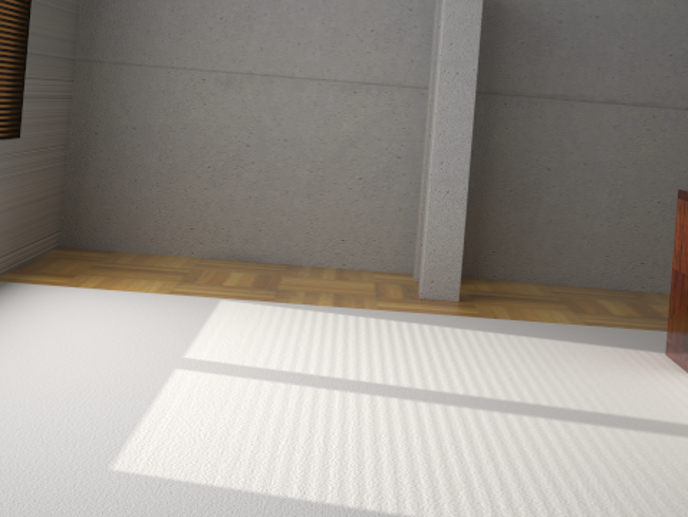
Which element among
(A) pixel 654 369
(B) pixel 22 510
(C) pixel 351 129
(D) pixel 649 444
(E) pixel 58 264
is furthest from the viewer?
(C) pixel 351 129

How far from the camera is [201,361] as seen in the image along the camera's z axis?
4.70 m

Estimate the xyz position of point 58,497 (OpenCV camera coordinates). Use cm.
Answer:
(-67, 55, 310)

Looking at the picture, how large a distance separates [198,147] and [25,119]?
1.27 meters

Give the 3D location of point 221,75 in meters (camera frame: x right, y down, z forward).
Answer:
(-0.71, -1.06, 7.35)

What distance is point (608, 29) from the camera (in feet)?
24.0

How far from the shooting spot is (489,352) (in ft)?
17.3

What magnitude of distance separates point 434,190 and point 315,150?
1.16m

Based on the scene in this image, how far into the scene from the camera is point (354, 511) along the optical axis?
10.3ft

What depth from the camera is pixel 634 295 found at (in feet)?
24.0

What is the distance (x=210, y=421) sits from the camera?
388 cm

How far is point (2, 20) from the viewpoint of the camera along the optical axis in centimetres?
658

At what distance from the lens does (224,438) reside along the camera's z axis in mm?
3707

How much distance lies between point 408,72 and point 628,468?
4038mm

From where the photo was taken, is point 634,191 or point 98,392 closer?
point 98,392

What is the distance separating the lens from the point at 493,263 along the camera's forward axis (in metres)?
7.48

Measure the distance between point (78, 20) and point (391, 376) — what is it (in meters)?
3.63

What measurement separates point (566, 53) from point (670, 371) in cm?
272

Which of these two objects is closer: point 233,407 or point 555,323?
point 233,407

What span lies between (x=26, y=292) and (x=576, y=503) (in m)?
3.28

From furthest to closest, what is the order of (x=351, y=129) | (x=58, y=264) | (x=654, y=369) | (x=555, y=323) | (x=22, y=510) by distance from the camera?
(x=351, y=129) > (x=58, y=264) > (x=555, y=323) > (x=654, y=369) > (x=22, y=510)

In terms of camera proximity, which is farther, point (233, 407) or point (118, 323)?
point (118, 323)

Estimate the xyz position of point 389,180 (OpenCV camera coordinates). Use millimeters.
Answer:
(269, -457, 7422)
